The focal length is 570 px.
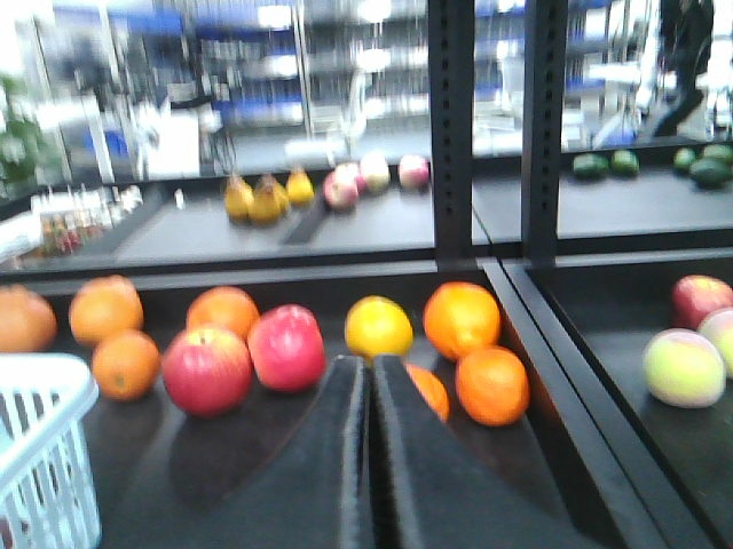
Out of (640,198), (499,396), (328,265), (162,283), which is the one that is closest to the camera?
(499,396)

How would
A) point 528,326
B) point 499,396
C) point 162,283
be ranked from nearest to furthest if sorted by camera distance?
point 499,396, point 528,326, point 162,283

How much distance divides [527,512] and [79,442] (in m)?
0.444

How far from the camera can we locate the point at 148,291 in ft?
2.737

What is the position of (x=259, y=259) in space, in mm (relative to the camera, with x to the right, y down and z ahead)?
(-168, 2, 920)

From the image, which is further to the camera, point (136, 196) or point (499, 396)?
point (136, 196)

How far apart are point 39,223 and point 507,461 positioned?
1149 mm

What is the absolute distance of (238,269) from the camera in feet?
3.049

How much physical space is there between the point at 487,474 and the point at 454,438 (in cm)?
1.1

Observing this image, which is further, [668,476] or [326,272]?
[326,272]

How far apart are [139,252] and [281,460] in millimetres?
1207

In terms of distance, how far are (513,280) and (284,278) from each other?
12.68 inches

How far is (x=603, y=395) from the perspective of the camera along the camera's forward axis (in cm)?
50.8

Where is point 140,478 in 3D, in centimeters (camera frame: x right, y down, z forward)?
(-21.3, 21.1, 54.9)

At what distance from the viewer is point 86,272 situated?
948mm

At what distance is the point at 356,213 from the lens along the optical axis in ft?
4.377

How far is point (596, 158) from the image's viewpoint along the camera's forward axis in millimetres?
1432

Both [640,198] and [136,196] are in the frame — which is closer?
[640,198]

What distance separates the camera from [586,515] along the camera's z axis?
429 mm

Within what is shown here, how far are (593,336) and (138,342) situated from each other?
1.855 feet

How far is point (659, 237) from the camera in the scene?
2.880ft

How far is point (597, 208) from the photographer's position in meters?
1.219

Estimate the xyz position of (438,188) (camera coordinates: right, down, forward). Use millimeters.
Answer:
(106, -99, 804)
